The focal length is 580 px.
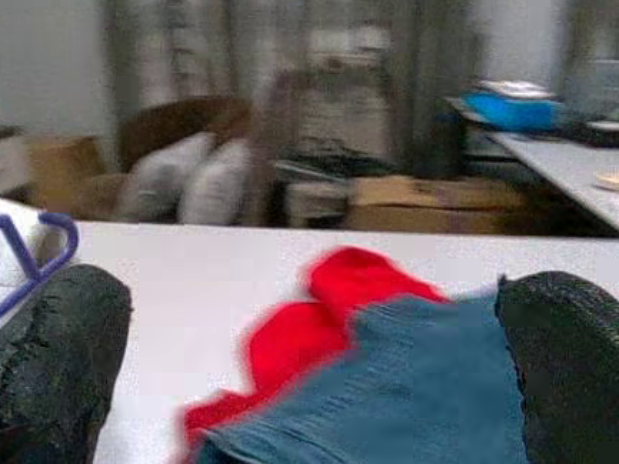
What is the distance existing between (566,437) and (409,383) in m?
0.272

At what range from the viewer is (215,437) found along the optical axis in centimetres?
30.4

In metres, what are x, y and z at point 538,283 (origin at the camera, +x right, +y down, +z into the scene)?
(0.035, 0.008, 0.092)

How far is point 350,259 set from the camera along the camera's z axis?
601 mm

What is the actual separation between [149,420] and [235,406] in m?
0.062

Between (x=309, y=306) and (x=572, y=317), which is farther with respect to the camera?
(x=309, y=306)

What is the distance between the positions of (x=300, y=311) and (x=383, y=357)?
0.155 metres

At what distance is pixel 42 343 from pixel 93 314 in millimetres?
12

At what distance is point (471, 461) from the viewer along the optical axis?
288 millimetres

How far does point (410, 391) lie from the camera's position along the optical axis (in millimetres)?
338

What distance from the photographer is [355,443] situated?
30.1 centimetres

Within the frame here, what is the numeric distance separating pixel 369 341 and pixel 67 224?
223mm

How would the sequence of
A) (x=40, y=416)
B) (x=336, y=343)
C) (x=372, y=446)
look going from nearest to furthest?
1. (x=40, y=416)
2. (x=372, y=446)
3. (x=336, y=343)

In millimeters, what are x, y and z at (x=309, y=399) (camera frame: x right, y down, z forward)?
(0, 101, 348)

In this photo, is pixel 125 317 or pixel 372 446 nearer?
pixel 125 317

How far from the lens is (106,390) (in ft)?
0.277

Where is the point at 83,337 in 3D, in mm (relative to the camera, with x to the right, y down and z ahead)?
(-31, 15, 78)

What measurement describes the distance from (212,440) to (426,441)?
0.114 meters

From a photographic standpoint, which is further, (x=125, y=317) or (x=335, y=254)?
(x=335, y=254)

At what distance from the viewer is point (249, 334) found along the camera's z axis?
1.630ft

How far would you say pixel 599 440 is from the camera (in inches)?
2.89

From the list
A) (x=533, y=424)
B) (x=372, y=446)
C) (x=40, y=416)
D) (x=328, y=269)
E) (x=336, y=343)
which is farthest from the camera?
(x=328, y=269)

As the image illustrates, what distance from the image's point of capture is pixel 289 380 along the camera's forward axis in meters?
0.413
